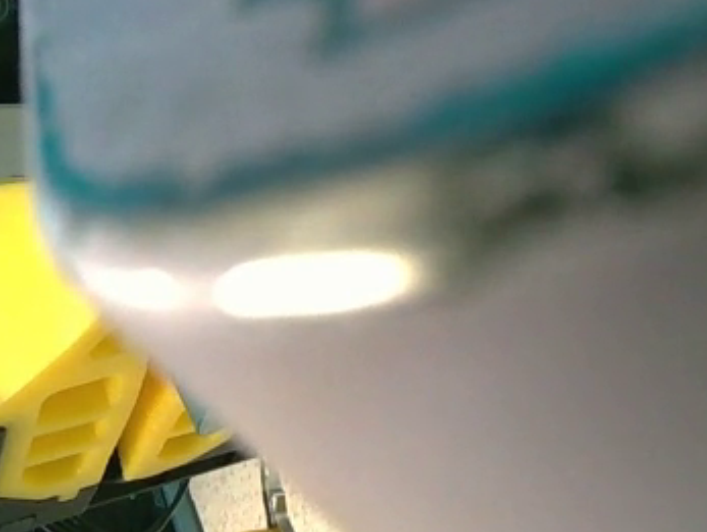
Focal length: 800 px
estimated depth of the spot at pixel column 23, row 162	174 mm
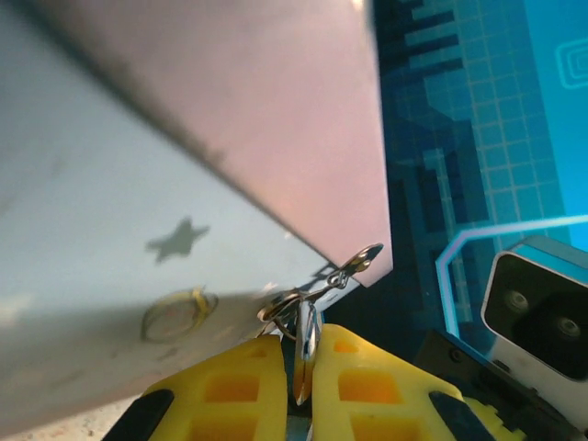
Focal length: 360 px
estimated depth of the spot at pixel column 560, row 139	571 mm
